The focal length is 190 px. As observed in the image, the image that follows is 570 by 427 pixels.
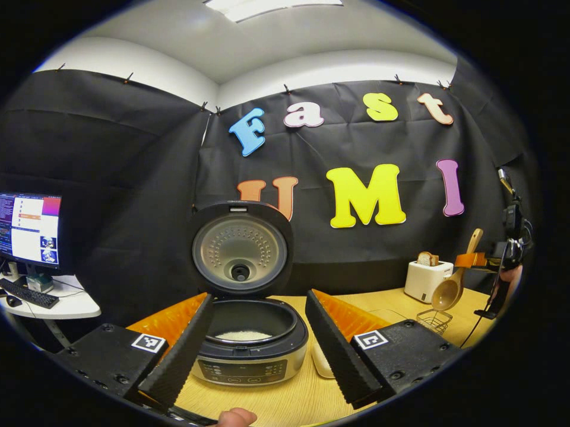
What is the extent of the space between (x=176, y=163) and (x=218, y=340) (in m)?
1.008

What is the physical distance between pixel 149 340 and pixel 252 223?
29.4 centimetres

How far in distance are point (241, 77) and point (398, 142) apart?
1.696 meters

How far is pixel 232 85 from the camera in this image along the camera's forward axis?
1.439 metres

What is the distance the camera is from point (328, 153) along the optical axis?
814mm

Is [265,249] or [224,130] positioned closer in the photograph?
[265,249]

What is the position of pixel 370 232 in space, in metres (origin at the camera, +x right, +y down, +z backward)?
(0.354, 0.088, -0.719)

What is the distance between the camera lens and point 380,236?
701 mm

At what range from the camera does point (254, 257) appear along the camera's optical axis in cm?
37.7

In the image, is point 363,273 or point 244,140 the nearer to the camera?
point 363,273

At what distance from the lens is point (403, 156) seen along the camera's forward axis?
0.682 m

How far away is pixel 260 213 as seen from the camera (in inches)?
13.12

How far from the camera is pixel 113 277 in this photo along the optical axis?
1.814 ft

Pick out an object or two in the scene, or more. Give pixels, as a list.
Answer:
- monitor (26, 228)
- wooden table (298, 404)
- small wire holder (434, 320)

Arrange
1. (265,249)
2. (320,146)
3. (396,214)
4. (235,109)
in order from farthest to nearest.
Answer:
(235,109) → (320,146) → (396,214) → (265,249)

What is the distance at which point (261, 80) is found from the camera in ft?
4.273

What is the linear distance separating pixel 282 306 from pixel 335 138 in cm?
80.6

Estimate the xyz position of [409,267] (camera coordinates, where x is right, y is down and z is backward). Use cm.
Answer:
(50.4, 23.7, -60.5)
